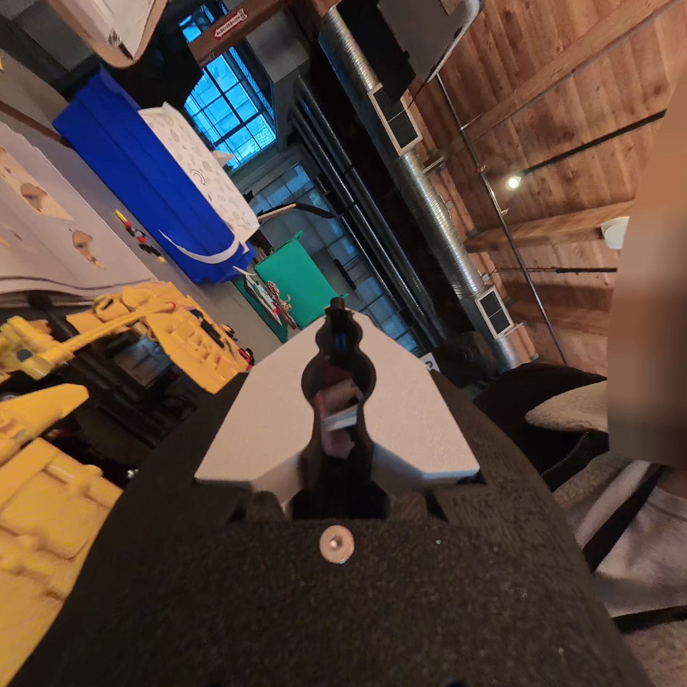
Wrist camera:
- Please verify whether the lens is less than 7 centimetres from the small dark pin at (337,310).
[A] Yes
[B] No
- B
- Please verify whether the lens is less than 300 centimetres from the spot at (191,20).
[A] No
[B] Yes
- A
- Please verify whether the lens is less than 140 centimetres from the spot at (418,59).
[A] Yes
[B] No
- A
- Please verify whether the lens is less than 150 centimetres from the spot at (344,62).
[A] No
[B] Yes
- A
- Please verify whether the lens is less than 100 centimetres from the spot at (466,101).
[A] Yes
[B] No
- B
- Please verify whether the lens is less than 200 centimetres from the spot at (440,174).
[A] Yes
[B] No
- B
